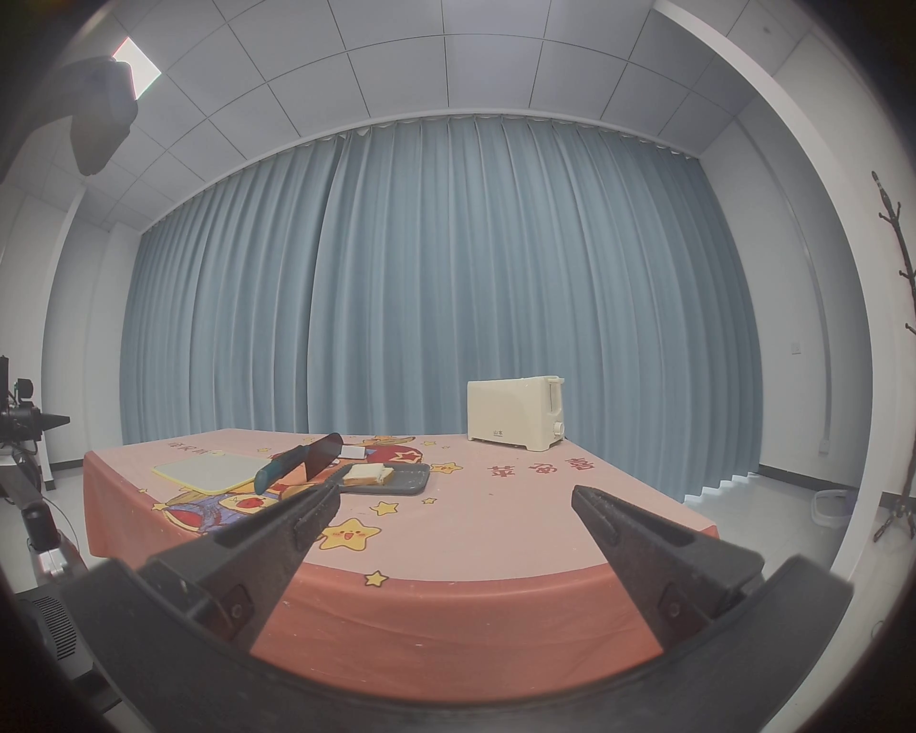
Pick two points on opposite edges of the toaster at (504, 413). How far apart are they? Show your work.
Actual size ≈ 23.8 cm
Opposite edges: (467, 414), (563, 413)
Size in pixels = √((563 - 467)² + (414 - 413)²) = 96 px
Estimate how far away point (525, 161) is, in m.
1.301
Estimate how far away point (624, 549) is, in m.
0.062
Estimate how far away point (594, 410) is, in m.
1.208
